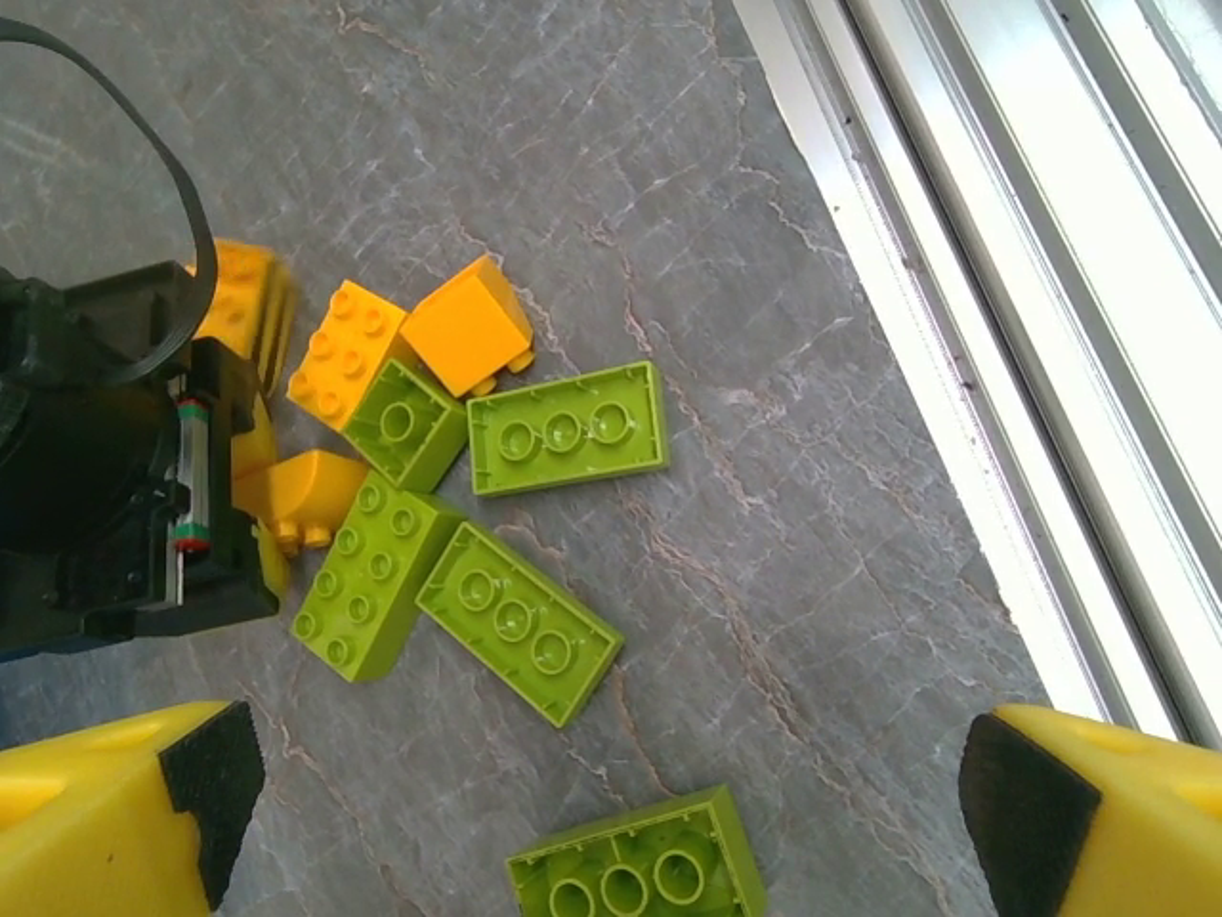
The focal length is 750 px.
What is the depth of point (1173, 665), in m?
0.179
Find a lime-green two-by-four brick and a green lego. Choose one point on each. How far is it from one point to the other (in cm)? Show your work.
Lime-green two-by-four brick: pixel (409, 428), depth ≈ 24.4 cm
Green lego: pixel (358, 612), depth ≈ 24.4 cm
Difference across the image ≈ 6.2 cm
Depth difference = 24.4 − 24.4 = 0.0 cm
Distance = √(difference across the image² + depth difference²) = √(6.2² + 0.0²) = 6.2 cm
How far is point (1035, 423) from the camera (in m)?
0.200
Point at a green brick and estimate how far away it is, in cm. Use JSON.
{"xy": [499, 606], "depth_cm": 23.3}
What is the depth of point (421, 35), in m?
0.295
